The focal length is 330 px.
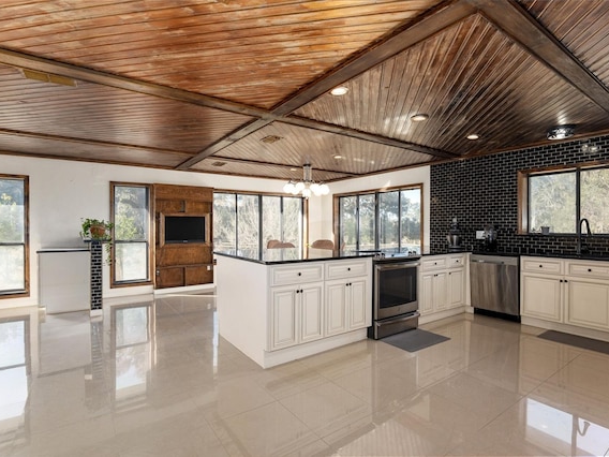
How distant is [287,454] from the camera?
1.93 meters

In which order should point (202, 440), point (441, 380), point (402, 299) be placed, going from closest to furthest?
point (202, 440) < point (441, 380) < point (402, 299)

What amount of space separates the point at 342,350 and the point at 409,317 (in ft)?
3.74

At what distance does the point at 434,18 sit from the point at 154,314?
4936 mm

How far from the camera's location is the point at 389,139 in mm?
4669

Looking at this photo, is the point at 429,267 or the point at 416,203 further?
the point at 416,203

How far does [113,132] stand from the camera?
433 cm

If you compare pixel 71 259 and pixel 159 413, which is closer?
pixel 159 413

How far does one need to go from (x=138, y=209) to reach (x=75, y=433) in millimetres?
5024

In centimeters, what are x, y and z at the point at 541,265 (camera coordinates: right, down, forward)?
(308, 48, 436)

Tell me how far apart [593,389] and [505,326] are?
175cm

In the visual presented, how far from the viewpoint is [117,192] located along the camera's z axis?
20.5 ft

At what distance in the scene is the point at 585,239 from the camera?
437 cm

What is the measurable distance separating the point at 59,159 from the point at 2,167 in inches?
30.5

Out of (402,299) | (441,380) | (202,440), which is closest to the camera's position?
(202,440)

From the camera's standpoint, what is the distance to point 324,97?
3.11m

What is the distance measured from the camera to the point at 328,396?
259 cm

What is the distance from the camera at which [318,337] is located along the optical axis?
11.2 ft

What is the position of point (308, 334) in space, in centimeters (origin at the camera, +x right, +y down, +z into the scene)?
(4, 107, 335)

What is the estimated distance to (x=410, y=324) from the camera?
4250mm

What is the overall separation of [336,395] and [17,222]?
5.90 m

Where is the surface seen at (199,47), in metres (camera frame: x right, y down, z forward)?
(-0.73, -1.25, 2.29)

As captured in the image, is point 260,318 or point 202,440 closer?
point 202,440
